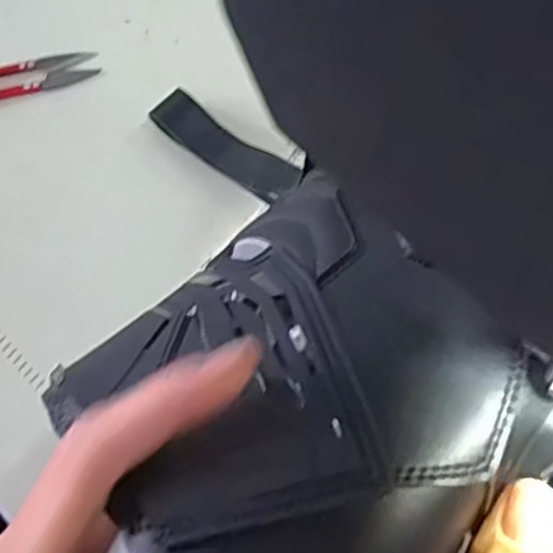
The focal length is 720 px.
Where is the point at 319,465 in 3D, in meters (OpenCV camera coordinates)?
(0.010, 0.047, 0.202)

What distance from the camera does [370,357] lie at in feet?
0.740

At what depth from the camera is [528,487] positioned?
0.754 ft

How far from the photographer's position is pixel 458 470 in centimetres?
21.3

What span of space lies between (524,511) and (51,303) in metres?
0.340

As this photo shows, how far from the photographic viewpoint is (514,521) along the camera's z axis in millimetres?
228

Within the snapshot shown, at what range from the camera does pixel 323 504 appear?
19.7 centimetres

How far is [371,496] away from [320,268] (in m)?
0.073

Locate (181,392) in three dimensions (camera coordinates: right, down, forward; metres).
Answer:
(-0.026, 0.029, 0.196)

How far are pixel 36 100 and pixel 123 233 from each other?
0.357 feet

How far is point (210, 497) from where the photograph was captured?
19.7 centimetres

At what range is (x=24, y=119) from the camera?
45.9cm

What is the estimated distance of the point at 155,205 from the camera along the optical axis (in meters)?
0.487

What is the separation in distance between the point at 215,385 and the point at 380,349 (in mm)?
56

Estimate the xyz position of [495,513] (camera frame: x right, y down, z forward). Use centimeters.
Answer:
(6.0, 6.4, 23.1)

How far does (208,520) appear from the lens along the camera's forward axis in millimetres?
194
